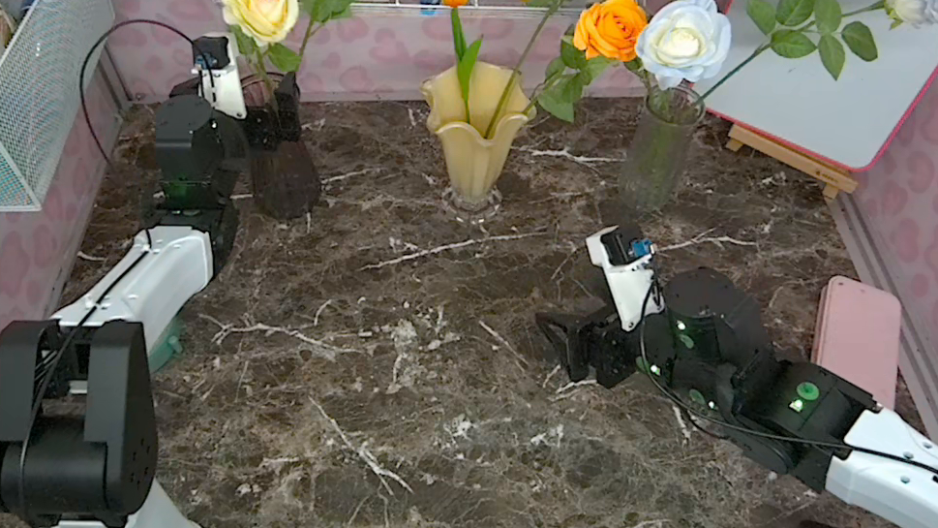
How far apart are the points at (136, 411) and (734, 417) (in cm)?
44.5
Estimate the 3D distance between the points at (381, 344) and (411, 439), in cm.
12.9
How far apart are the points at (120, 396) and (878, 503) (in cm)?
52.5
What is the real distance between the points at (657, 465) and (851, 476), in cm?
36.6
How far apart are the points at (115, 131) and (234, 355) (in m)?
0.520
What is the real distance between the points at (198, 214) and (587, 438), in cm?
52.9
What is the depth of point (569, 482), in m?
0.838
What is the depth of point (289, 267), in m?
1.027
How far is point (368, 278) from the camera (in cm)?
101.3
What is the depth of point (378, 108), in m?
1.227
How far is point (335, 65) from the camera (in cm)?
123.2
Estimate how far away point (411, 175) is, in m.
1.130
